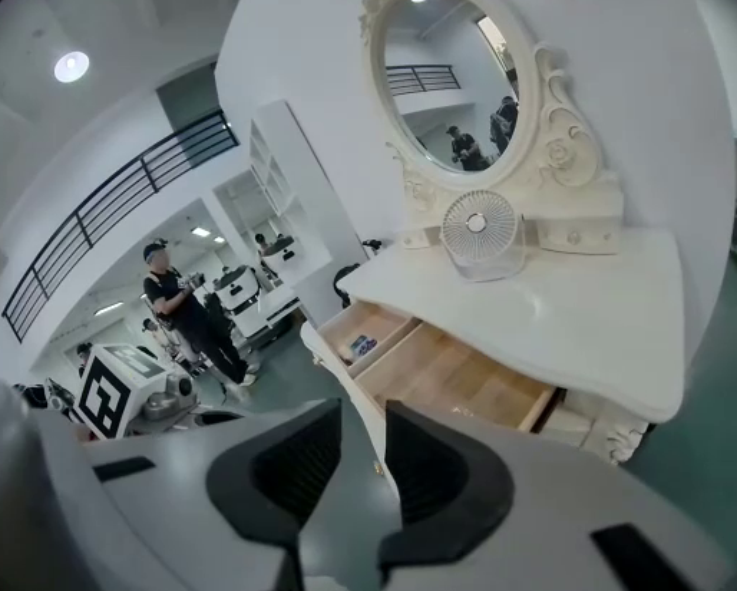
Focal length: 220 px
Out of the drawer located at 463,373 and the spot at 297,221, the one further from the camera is the spot at 297,221.
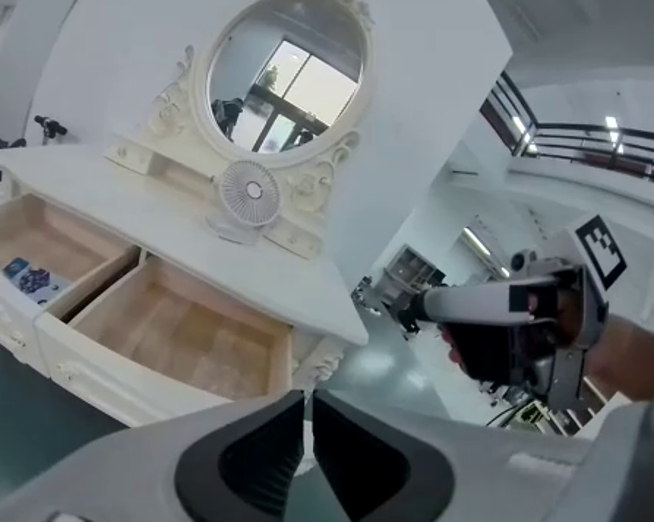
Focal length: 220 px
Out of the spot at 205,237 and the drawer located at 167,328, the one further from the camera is the spot at 205,237.
